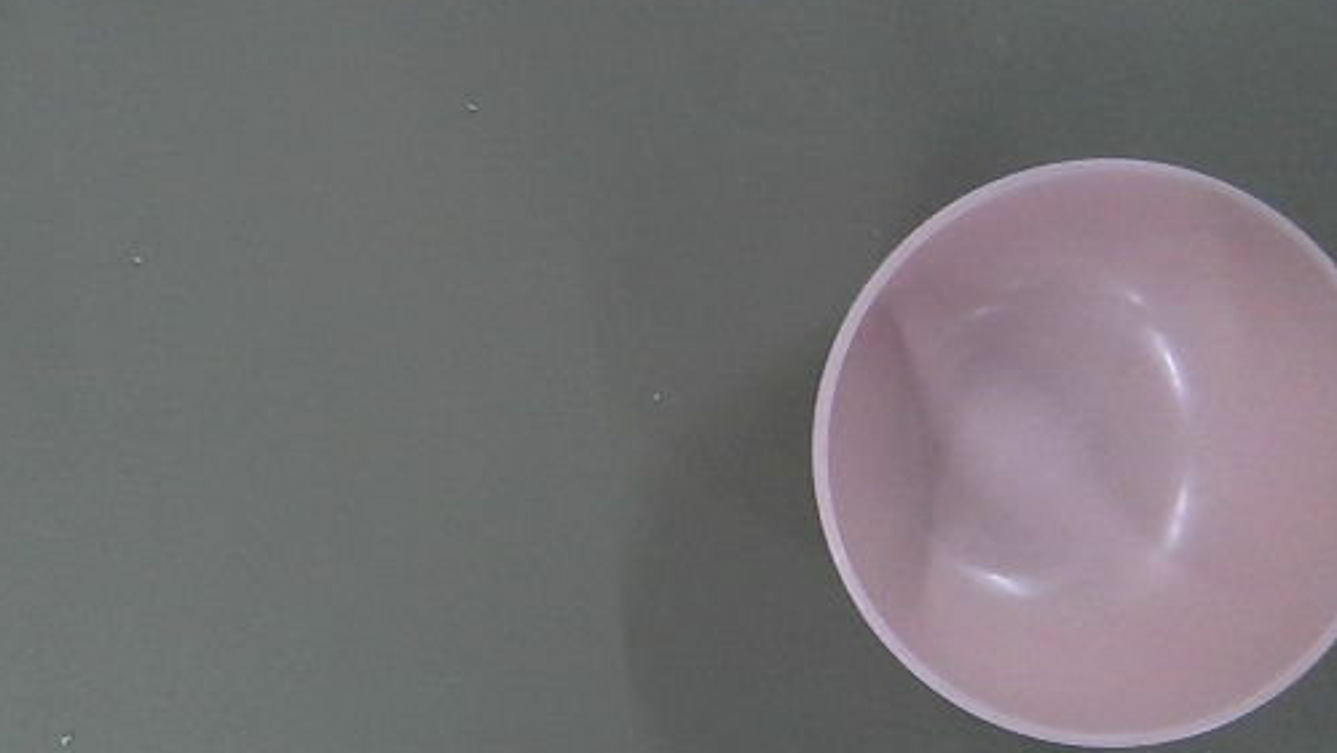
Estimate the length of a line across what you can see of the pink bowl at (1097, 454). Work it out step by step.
Physical size ≈ 13.1 cm
Edge pixels: (1086, 162), (1086, 746)
Apparent size = 746 - 162 = 584 px
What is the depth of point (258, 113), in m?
0.337
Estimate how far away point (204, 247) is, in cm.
33.6
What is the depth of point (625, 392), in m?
0.336
